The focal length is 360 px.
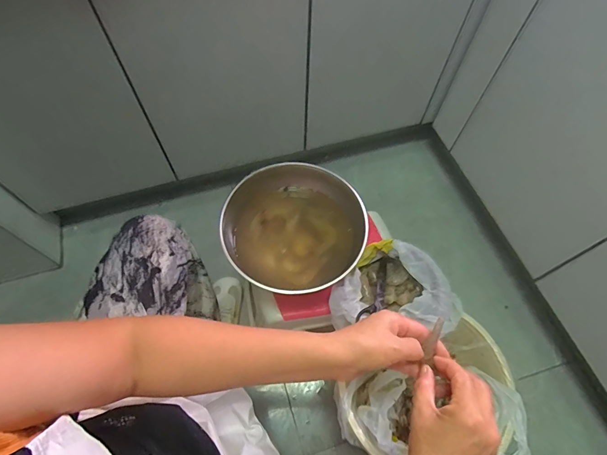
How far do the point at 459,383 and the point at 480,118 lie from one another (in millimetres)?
818

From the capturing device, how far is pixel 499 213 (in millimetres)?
1015

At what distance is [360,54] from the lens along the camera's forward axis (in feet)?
2.879

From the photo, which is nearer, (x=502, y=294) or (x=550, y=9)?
(x=550, y=9)

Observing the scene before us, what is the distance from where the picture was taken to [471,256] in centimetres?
106.1

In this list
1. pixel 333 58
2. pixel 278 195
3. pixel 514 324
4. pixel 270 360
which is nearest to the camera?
pixel 270 360

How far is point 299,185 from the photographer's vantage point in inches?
28.00

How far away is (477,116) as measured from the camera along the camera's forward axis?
959mm

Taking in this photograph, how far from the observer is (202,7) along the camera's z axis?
795 millimetres

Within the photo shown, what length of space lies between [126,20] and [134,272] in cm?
57.7

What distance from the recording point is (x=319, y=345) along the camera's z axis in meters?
0.348

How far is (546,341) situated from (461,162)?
0.521m

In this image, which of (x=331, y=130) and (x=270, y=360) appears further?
(x=331, y=130)

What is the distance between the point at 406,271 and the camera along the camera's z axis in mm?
664

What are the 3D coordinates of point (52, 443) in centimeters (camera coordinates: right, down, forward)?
(-16.5, 14.2, 22.9)

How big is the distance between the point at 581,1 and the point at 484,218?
545 mm

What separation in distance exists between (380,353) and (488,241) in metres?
0.847

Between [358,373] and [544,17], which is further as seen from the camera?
[544,17]

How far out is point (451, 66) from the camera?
0.961m

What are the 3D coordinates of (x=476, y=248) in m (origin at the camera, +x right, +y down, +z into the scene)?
(0.503, 0.062, 1.057)

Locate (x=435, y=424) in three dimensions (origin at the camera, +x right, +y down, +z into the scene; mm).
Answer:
(119, 179, 328)

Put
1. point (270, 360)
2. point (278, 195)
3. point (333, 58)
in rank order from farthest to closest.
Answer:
point (333, 58) > point (278, 195) > point (270, 360)

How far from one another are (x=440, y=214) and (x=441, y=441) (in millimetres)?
864
